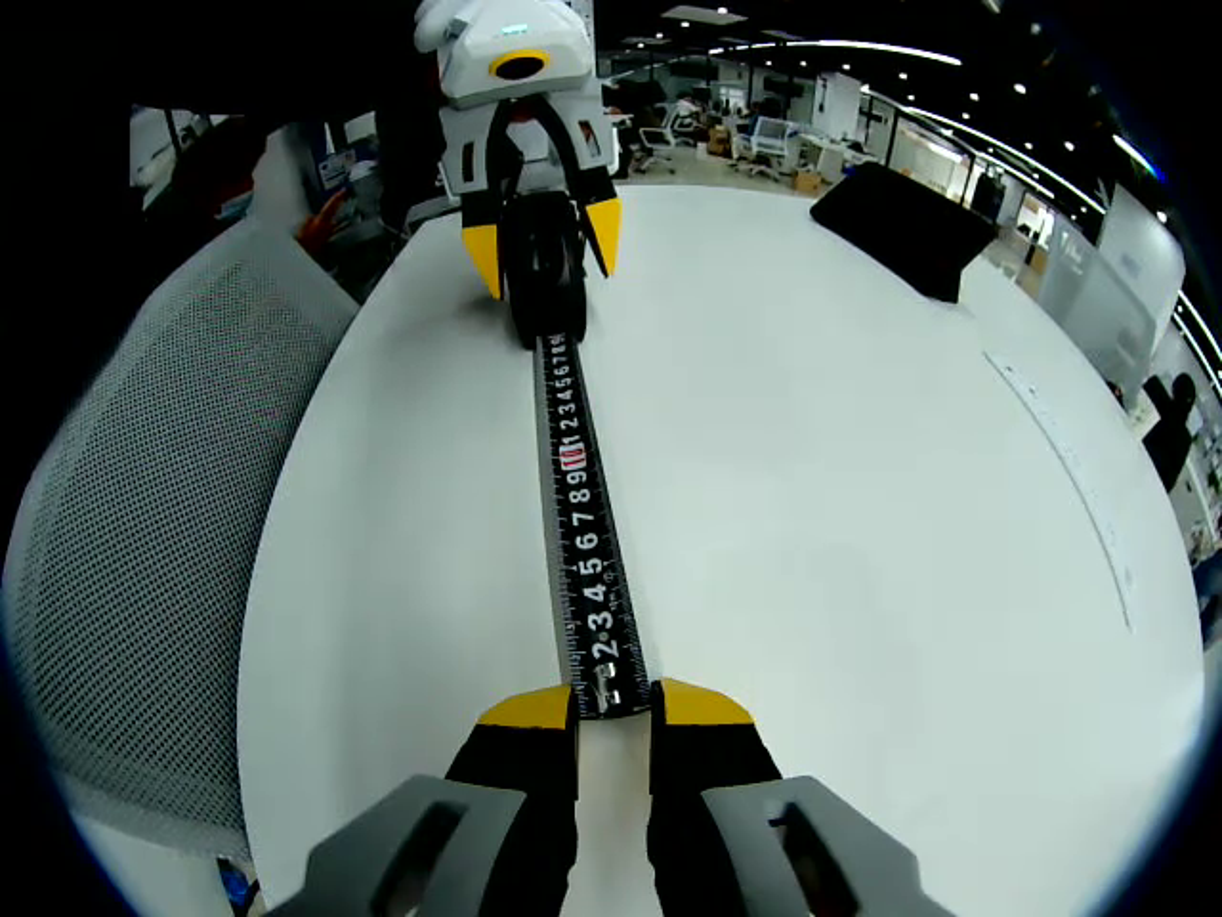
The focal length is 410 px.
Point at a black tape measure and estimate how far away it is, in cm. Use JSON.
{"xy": [608, 679], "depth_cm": 11.6}
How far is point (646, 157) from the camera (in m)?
3.199
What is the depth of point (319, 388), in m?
0.234
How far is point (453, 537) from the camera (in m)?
0.160
